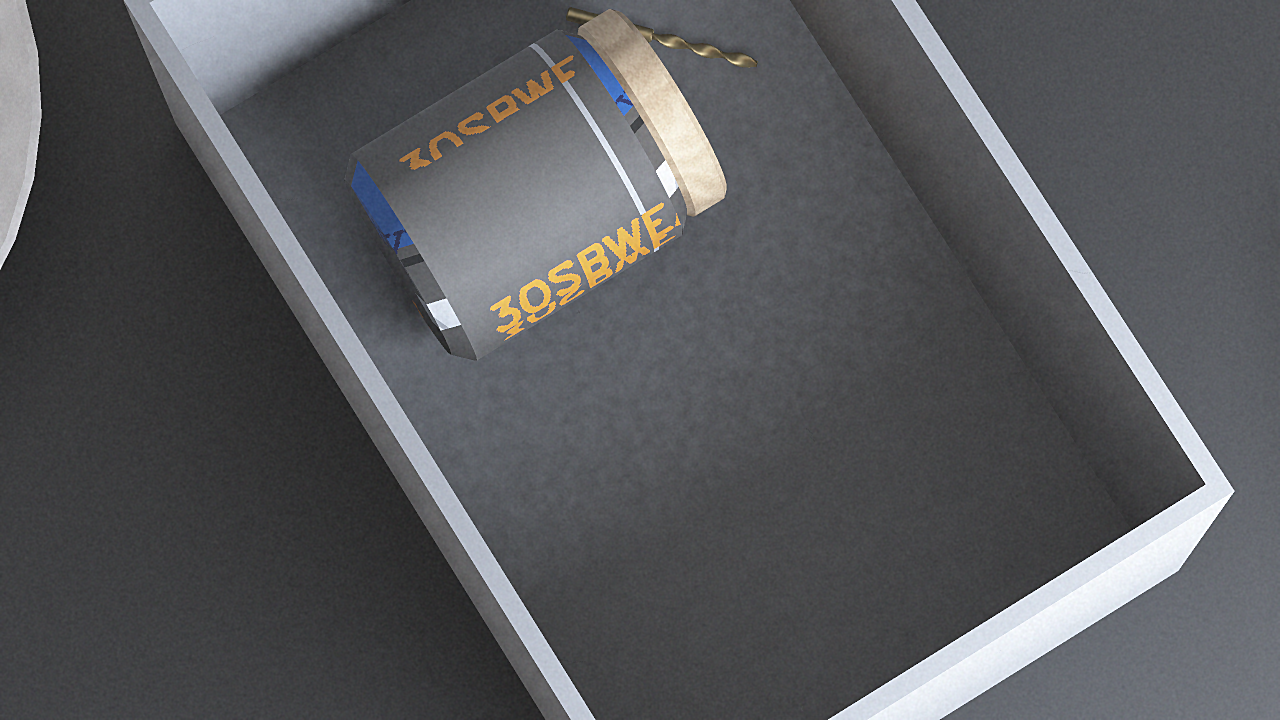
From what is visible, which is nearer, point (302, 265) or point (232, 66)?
point (302, 265)

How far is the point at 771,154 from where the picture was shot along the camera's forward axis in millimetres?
1697

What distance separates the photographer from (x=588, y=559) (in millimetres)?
1673

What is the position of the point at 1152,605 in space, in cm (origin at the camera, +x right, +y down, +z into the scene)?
(16.6, 8.0, 167.2)

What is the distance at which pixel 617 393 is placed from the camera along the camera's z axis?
1.683 meters

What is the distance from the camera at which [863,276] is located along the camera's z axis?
168.9cm

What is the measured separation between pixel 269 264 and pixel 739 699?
0.206 meters

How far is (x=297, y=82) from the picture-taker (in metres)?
1.702

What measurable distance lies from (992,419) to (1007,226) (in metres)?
0.127

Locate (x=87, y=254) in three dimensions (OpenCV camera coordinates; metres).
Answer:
(-0.182, -0.035, 1.695)

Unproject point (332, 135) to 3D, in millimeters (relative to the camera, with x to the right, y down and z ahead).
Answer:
(-101, -74, 1699)

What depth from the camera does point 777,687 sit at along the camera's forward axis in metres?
1.665

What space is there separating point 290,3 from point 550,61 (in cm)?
8.4

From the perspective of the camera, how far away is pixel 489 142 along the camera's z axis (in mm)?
1621

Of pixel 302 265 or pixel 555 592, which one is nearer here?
pixel 302 265

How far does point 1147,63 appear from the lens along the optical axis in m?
1.704

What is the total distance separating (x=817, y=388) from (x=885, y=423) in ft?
0.082

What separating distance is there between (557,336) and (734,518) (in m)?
0.083

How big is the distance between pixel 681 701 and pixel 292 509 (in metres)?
0.142

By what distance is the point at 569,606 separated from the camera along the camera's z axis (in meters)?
1.671

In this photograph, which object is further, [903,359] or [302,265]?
[903,359]
